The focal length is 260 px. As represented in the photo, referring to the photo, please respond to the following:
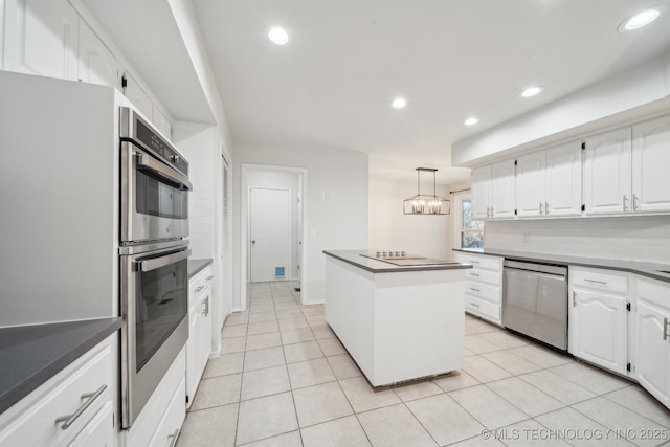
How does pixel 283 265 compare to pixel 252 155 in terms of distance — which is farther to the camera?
pixel 283 265

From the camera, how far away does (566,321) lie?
7.88 ft

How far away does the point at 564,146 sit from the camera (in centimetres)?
271

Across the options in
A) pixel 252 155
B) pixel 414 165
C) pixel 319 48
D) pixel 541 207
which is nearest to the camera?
pixel 319 48

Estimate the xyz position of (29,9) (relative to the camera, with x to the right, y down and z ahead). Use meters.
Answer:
(-1.03, -0.72, 0.86)

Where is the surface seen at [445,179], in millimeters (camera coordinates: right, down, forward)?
(2824, -1124, 6551)

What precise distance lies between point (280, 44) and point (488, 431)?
2.80 metres

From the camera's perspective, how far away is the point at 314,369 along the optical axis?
7.16ft

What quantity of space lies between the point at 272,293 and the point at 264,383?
2.69 metres

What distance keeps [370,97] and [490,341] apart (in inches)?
112

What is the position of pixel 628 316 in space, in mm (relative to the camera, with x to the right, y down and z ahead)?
(2295, 728, 2002)

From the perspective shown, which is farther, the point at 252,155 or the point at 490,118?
the point at 252,155

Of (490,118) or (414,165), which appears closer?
(490,118)

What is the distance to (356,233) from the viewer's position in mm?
4332

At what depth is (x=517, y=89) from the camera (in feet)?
7.57

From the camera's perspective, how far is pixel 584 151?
8.37ft

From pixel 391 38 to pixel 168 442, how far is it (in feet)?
8.44

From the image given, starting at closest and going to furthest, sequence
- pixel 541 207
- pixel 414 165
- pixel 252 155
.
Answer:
pixel 541 207
pixel 252 155
pixel 414 165

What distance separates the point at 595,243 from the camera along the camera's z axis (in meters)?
2.68

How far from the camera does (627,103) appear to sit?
6.57 ft

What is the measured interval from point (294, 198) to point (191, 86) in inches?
156

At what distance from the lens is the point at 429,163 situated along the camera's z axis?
5.10 m

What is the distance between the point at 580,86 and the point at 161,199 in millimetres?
3279
